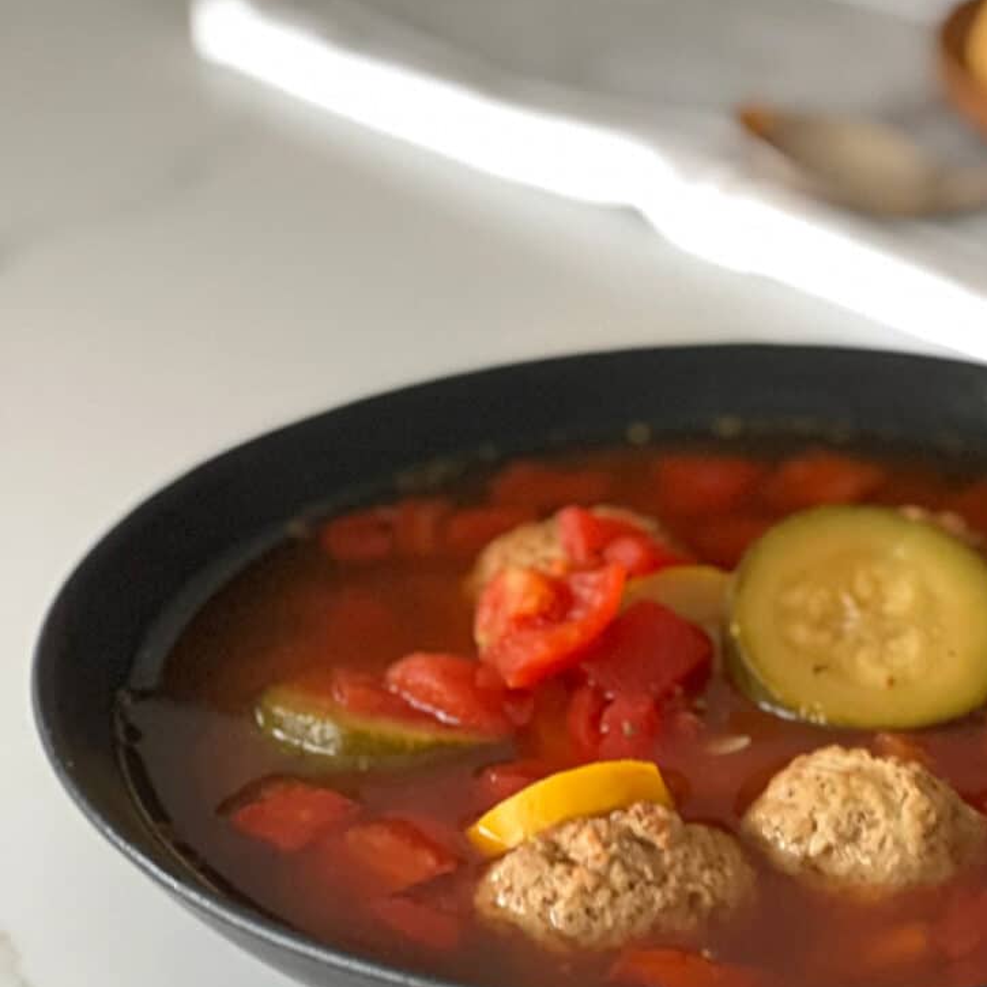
the meatball seen at 617,880 size along longest axis (cm):
3.7
